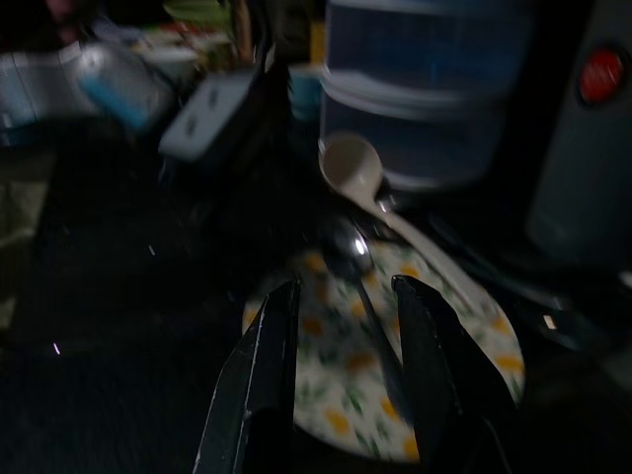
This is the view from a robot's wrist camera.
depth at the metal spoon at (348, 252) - 14.9 in
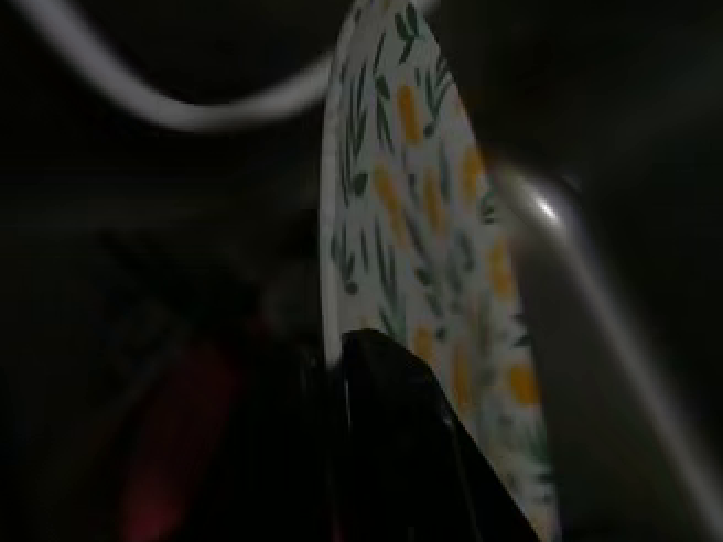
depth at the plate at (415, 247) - 7.0 in
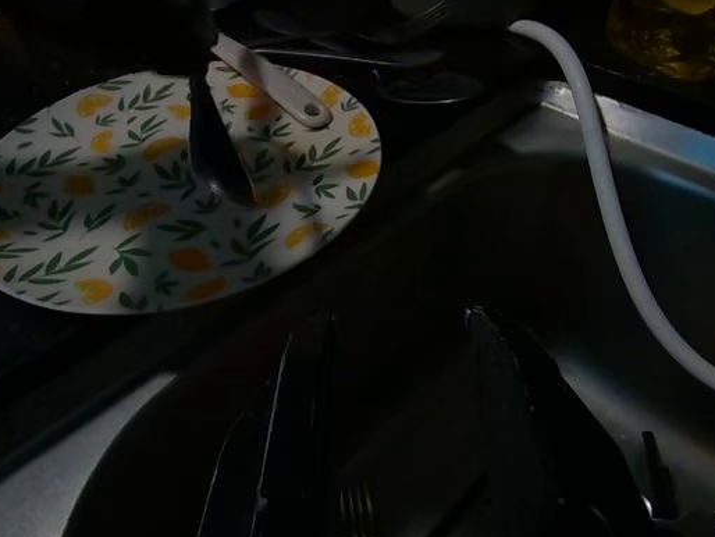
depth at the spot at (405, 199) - 11.8 in
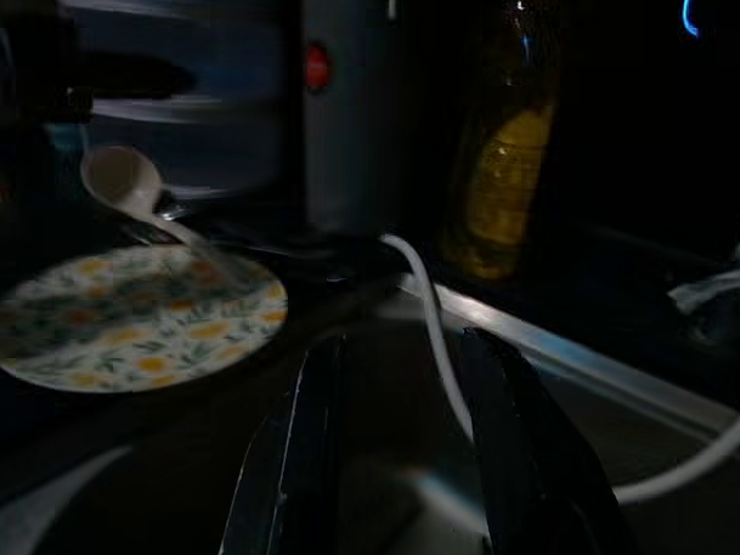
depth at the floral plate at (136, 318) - 13.7 in
